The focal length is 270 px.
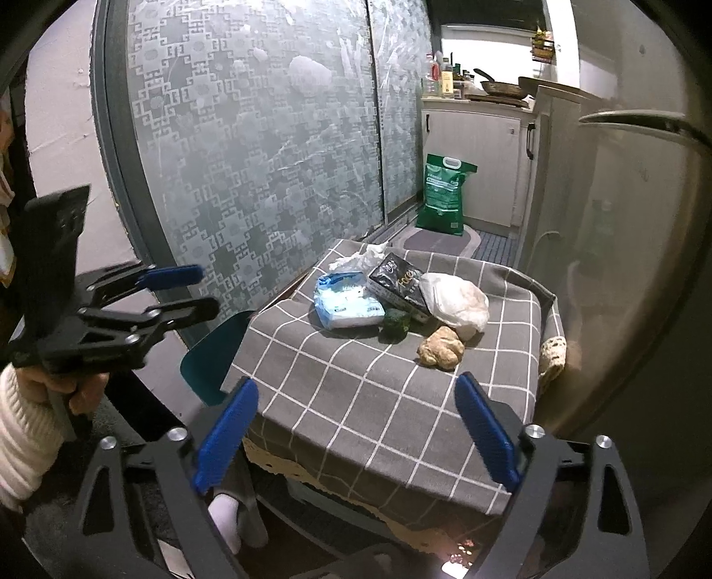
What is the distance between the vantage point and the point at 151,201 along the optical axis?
0.40 metres

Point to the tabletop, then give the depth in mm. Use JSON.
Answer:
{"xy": [356, 401], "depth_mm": 202}

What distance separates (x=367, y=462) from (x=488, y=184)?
1.46m

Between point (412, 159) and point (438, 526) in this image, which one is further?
point (412, 159)

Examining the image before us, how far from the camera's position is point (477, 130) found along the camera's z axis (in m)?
1.08

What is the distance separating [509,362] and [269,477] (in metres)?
0.59

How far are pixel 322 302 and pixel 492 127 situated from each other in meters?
1.35

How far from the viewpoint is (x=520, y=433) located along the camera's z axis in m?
0.07

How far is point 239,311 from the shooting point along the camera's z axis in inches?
27.28

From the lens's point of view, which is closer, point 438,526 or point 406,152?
point 438,526

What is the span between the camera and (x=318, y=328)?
10.43 inches

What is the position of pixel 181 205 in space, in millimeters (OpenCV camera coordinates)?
(-364, -199, 462)

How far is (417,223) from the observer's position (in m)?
1.46

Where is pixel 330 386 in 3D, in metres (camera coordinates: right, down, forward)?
(-0.020, 0.070, 0.214)

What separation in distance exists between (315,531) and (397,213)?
1365mm

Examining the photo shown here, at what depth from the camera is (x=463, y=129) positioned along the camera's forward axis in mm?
1121

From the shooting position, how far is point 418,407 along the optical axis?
0.608 ft

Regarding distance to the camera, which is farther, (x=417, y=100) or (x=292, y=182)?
(x=417, y=100)
